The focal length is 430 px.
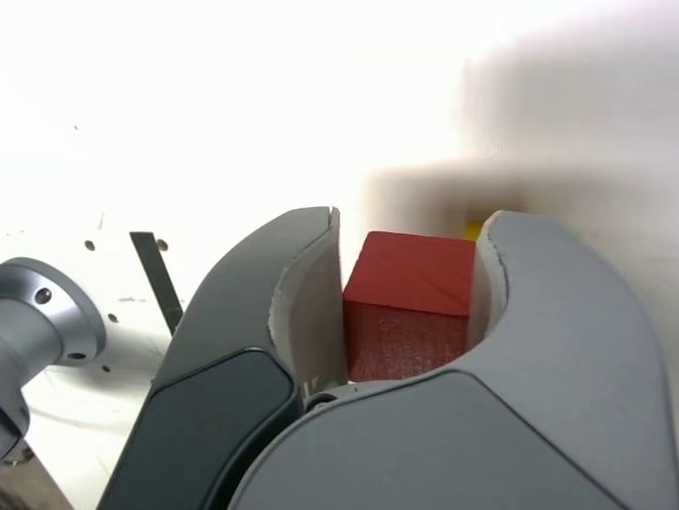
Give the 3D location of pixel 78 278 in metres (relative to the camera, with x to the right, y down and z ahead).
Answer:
(-0.201, 0.018, 0.328)

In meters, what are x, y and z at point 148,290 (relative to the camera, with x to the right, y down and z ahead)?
(-0.141, 0.026, 0.314)

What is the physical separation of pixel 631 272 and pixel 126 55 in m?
0.283

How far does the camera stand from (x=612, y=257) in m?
0.209

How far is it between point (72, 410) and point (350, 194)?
0.397 metres

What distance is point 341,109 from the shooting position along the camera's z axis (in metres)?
0.210

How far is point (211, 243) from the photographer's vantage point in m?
0.275

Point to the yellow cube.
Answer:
(473, 226)

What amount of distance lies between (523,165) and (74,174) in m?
0.272

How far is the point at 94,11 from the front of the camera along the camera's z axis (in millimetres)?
220

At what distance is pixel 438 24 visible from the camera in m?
0.180

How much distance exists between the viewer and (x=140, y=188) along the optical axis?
26.9 centimetres

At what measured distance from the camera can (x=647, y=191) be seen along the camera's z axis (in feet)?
0.624

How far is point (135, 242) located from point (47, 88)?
0.105 m

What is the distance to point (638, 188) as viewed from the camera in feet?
0.626

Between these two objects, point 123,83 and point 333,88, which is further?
point 123,83

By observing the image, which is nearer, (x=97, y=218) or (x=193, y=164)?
(x=193, y=164)

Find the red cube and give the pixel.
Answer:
(411,300)

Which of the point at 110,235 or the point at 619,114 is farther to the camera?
the point at 110,235
